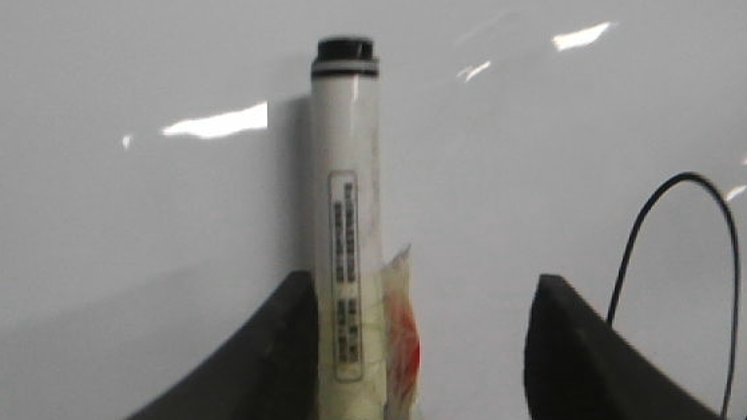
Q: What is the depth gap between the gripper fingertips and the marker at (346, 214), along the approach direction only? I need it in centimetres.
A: approximately 2.3 centimetres
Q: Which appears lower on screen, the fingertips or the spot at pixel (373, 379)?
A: the spot at pixel (373, 379)
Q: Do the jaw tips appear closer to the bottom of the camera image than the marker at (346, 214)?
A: yes
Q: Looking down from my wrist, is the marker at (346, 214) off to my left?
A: yes
